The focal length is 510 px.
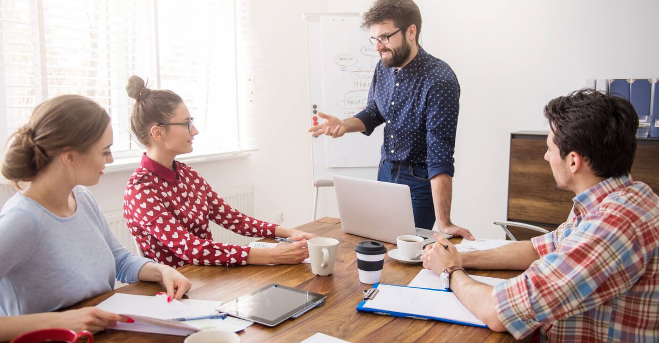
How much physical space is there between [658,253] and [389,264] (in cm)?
70

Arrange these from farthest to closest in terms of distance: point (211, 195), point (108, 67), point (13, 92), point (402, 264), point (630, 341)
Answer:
point (108, 67) > point (13, 92) > point (211, 195) > point (402, 264) > point (630, 341)

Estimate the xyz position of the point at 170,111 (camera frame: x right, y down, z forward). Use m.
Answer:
(-0.59, -0.22, 1.89)

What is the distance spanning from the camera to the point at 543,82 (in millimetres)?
3583

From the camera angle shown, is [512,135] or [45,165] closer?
[45,165]

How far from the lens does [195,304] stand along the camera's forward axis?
1227mm

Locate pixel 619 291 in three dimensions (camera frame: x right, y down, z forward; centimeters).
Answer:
(63, 26, 111)

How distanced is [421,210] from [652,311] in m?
1.24

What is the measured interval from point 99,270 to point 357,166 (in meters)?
2.50

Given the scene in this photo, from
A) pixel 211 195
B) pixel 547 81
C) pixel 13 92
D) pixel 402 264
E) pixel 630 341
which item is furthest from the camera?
pixel 547 81

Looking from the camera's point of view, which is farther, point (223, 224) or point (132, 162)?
point (132, 162)

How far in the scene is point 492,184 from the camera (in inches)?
151

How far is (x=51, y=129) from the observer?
1.23 meters

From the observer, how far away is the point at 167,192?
5.69 ft

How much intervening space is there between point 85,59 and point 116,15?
327 mm

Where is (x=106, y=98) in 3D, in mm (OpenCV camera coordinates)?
(-1306, -427, 2995)

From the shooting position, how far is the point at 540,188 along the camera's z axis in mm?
3218

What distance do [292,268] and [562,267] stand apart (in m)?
0.76

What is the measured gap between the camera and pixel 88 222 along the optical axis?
4.55ft

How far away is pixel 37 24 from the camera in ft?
8.41

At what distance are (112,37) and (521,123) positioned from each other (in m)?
2.76

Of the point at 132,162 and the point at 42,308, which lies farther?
the point at 132,162

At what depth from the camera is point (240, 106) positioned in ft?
12.4
